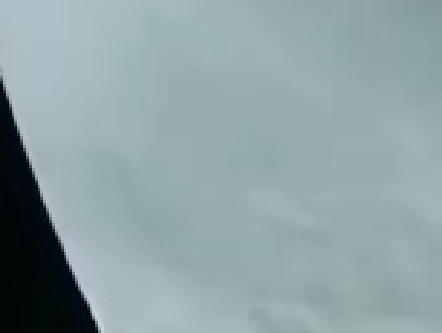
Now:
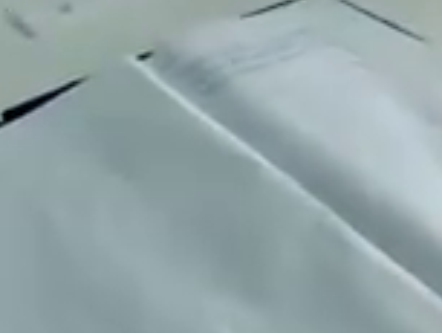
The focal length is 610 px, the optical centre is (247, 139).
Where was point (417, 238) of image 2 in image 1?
out of view
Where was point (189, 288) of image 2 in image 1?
[347, 81]
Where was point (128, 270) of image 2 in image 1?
[259, 54]
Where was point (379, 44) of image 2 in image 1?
out of view
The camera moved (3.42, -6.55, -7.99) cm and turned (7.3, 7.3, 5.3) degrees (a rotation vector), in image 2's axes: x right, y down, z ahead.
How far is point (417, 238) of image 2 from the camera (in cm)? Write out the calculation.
Same point in image 1: out of view, so can't triangulate
Depth: about 29.6 cm
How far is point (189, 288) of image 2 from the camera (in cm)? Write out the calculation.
Same point in image 1: (347, 81)
Lens distortion: small
Without the rotation = (347, 81) rotated by (-7.3, -7.3, -5.3) degrees = (266, 154)
Parallax in y = 154 - 288 = -134 px
Pixels from centre = 154 - 139 = 15 px
Depth = (focal length * move down - pixels from centre * move ahead) / parallax = (610 * (-6.55) - 15 * (-7.99)) / (-134) = (-3995.5 - (-119.85)) / (-134) = -3875.65 / (-134) = 28.9 cm
